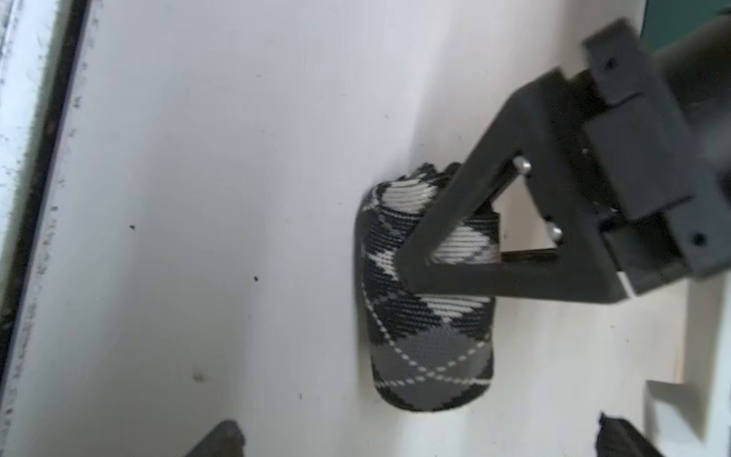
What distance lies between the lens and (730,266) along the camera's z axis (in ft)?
0.30

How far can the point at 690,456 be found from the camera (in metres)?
0.12

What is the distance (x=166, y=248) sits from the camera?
0.15 m

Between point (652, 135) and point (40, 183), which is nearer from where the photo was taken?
point (652, 135)

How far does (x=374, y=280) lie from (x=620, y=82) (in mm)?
108

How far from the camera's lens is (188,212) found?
153 millimetres

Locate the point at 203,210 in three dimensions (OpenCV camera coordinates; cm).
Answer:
(-5.3, -0.7, 15.5)

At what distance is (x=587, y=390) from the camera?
37.5 centimetres

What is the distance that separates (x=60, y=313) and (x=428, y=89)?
0.527ft

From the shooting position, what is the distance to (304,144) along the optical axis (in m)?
0.17

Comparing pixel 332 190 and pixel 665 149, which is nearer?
pixel 665 149

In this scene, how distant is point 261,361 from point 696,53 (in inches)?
6.93

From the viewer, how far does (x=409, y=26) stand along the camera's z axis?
0.638ft

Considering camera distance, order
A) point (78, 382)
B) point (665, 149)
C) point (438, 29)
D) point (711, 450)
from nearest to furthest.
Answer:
point (665, 149)
point (711, 450)
point (78, 382)
point (438, 29)

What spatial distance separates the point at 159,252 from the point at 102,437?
54 millimetres

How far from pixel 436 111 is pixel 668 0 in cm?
29.2

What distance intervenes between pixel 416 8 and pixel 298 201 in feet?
0.33

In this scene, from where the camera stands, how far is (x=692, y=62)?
109mm

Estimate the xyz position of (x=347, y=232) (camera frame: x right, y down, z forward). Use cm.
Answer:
(-0.6, 0.1, 19.2)

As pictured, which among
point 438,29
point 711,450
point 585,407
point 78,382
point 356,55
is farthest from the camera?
point 585,407

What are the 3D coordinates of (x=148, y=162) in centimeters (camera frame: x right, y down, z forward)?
(-6.5, -2.0, 14.4)

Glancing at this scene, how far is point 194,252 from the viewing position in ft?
0.51

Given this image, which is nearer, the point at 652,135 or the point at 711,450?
the point at 652,135
